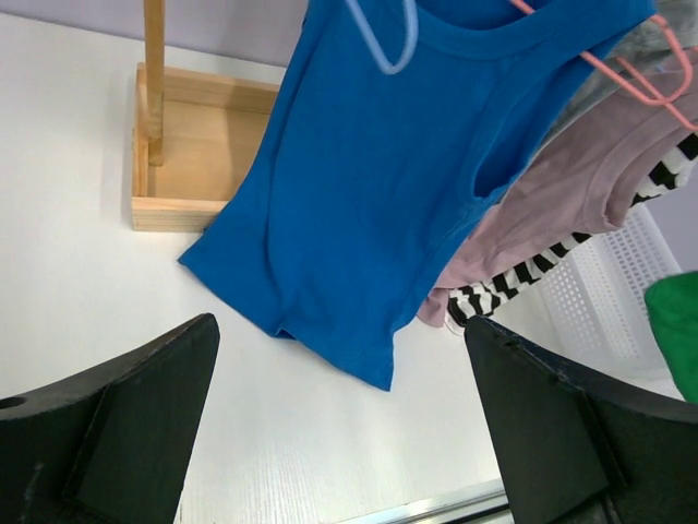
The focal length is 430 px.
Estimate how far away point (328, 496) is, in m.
0.46
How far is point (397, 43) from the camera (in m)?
0.41
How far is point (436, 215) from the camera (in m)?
0.49
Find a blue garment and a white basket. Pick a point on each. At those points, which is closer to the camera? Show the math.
Blue garment: at (376, 171), depth ≈ 50.3 cm
White basket: at (604, 277), depth ≈ 80.3 cm
Comparison: 50.3 < 80.3
Closer: blue garment
